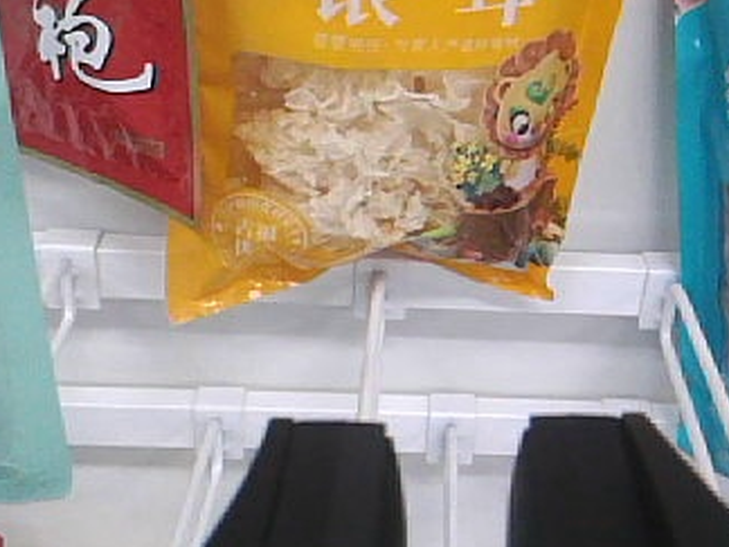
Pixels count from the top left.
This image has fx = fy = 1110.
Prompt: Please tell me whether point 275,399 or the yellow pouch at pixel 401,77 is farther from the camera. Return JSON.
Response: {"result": "point 275,399"}

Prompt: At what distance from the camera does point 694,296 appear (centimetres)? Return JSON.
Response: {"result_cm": 51.8}

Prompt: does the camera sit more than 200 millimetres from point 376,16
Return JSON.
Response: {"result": true}

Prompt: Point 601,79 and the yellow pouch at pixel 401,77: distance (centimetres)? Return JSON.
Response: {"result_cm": 12.2}

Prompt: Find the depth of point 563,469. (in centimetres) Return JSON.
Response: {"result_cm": 10.5}

